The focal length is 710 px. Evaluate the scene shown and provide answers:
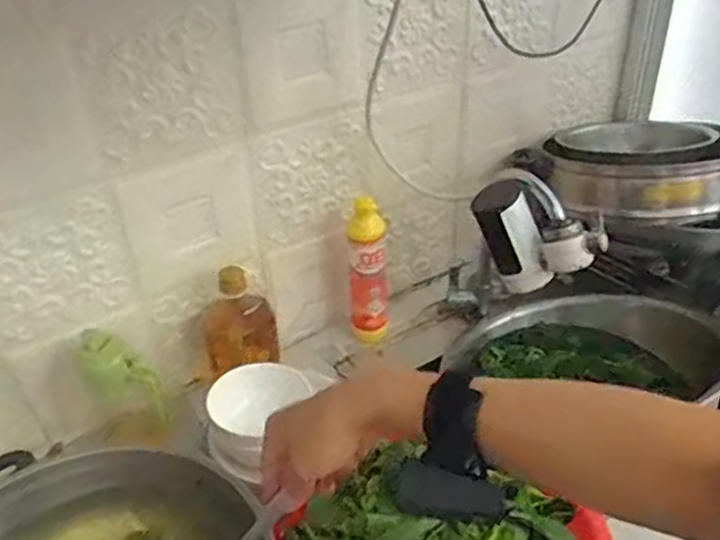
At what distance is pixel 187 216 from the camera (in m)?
0.93

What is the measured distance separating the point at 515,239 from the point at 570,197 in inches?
10.08

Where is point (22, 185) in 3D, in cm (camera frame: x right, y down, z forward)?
(-37.2, -9.3, 79.0)

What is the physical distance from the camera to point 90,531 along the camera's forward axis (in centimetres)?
69.1

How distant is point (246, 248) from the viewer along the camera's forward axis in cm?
100.2

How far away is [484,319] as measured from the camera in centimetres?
116.5

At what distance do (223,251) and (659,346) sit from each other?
2.198ft

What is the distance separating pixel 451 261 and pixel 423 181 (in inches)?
7.70

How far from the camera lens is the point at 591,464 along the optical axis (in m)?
0.41

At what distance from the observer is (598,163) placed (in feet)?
3.71

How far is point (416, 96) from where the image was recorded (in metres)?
1.09

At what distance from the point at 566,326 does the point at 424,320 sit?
25.0 cm

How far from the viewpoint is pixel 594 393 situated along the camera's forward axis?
43.6cm

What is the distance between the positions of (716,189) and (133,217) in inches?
33.91

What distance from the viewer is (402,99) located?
1.08 metres

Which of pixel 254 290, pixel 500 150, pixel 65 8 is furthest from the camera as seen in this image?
pixel 500 150

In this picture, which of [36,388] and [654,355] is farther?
[654,355]

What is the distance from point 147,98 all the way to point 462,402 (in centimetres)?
64.4

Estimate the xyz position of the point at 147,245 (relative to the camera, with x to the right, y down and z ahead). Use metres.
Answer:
(-0.273, -0.032, 0.916)

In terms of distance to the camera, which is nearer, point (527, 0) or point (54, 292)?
point (54, 292)

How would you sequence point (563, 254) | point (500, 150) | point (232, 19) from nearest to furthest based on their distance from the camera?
1. point (232, 19)
2. point (563, 254)
3. point (500, 150)

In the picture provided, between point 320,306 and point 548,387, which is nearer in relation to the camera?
point 548,387

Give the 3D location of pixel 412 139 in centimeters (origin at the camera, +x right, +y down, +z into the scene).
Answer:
(8.4, -20.8, 113.2)
